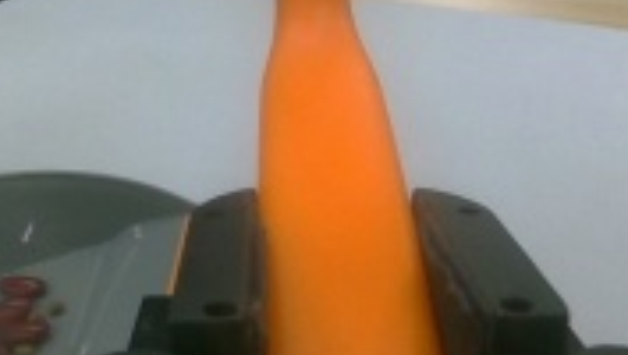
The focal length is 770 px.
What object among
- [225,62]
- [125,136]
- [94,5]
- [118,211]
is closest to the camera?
[118,211]

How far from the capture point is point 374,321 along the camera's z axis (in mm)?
89

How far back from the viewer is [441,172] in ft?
1.008

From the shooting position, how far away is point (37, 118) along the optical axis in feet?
1.239

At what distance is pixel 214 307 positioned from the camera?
0.079m

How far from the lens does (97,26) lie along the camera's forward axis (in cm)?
47.7

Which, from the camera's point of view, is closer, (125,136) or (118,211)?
(118,211)

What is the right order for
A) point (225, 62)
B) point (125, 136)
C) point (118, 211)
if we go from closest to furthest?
point (118, 211) → point (125, 136) → point (225, 62)

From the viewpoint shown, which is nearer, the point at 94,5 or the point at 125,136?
the point at 125,136

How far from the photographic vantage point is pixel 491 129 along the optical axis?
330 millimetres

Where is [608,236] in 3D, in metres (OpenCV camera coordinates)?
(0.099, 0.020, 0.266)

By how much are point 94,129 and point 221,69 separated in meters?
0.079

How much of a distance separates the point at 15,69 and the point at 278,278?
38.5 centimetres

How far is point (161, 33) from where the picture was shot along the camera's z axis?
456 mm

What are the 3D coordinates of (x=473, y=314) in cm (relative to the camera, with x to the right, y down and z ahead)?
(1.6, 1.4, 7.9)

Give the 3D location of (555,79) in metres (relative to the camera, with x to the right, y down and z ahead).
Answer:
(0.109, -0.044, 0.362)

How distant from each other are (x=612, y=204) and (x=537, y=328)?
0.221 metres

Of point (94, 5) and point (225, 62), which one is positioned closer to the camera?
point (225, 62)

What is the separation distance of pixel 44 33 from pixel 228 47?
13.0 cm

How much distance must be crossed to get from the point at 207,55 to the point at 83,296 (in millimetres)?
223

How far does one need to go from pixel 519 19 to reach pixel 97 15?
0.851 feet

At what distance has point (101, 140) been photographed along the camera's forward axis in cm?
35.3

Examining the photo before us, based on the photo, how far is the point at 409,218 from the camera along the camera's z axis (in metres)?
0.111
